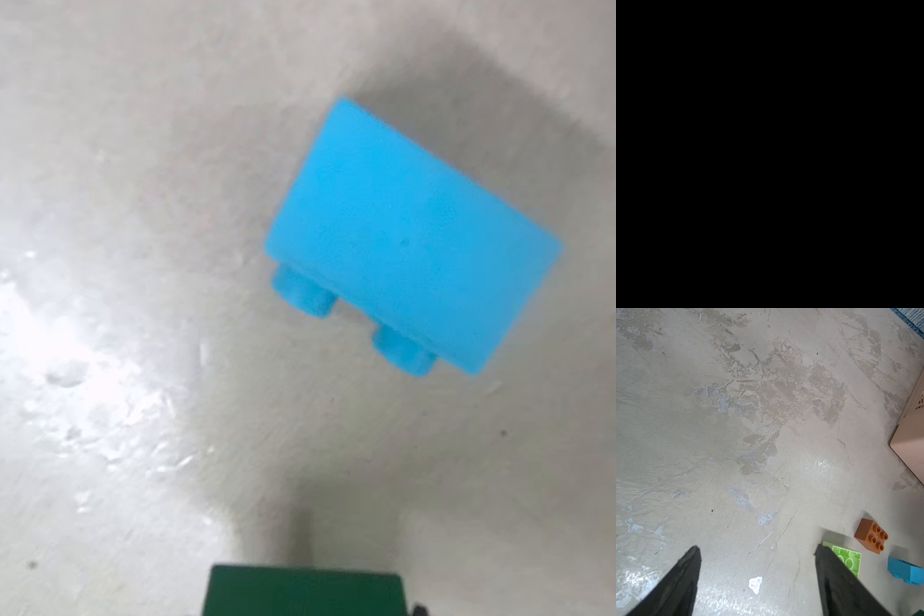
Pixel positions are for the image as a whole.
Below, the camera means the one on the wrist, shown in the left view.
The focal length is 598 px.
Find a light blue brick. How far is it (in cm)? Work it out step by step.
Position in the image: (413, 233)
Edges: (292, 184), (512, 324)
Apparent span = sqrt((512 - 292)^2 + (324 - 184)^2) = 261 px
Physical span ≈ 3.1 cm
Distance from the camera = focal length * physical span / apparent span = 598 * 3.1 / 261 = 7.1 cm
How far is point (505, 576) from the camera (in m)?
0.123
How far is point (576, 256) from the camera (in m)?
0.105
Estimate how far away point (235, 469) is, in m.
0.116
